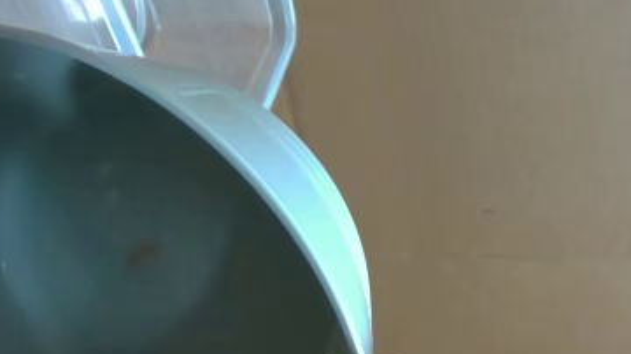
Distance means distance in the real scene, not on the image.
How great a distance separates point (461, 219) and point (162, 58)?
1.710ft

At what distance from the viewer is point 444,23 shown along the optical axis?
1.963 ft

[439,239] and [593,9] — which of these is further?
[439,239]

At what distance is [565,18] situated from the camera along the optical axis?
562 millimetres

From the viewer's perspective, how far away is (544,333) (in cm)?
93.3

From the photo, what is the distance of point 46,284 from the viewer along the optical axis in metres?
0.15

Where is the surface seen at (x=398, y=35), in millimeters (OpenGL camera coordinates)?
(92, 155, -621)

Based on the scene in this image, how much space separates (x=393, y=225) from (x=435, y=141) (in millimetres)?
173

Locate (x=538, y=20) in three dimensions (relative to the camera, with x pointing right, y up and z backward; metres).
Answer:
(0.231, 0.162, -0.570)

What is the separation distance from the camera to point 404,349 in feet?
3.49

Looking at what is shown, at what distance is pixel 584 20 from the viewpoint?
558mm

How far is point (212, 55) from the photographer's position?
1.259 ft

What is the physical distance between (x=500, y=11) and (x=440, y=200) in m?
0.28

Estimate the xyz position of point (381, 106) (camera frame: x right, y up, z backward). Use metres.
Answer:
(0.081, 0.086, -0.691)

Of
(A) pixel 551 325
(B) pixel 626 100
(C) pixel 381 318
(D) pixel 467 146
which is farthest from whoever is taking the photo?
(C) pixel 381 318

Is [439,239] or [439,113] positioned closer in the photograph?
[439,113]

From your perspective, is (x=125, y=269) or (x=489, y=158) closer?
(x=125, y=269)

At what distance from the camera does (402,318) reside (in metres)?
0.99

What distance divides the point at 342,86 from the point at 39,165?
1.836 ft

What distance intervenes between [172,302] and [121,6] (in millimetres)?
269

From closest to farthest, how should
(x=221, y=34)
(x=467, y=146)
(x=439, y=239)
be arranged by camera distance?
(x=221, y=34)
(x=467, y=146)
(x=439, y=239)

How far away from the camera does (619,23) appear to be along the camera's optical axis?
1.811 feet

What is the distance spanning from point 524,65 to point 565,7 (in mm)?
76
